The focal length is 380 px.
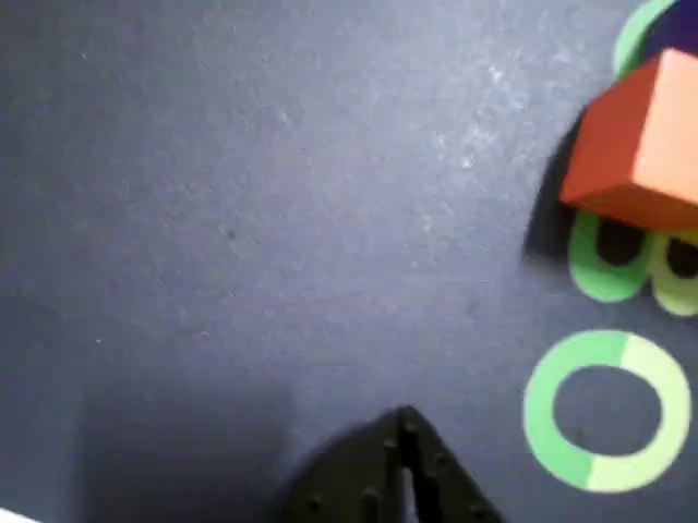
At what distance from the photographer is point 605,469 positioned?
98mm

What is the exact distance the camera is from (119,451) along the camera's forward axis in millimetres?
94

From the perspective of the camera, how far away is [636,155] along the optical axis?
0.07 m

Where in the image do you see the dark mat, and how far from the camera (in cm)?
[274, 218], 9.6 cm

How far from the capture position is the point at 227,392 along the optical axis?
0.10 m

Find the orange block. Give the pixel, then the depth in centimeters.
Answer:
(644, 143), 7.5 centimeters

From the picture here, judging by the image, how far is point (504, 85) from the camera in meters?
0.10

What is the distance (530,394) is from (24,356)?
12.8 centimetres

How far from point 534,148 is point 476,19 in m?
0.04

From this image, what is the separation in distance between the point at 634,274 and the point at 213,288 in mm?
109

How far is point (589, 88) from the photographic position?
9.9 cm

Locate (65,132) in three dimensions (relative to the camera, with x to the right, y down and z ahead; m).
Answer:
(-0.071, -0.034, 0.095)

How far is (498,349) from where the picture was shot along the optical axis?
0.319 feet

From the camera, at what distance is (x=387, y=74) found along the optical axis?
0.10 metres

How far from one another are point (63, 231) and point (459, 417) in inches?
4.33

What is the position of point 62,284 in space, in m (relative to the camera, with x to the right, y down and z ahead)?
(-0.071, 0.005, 0.094)
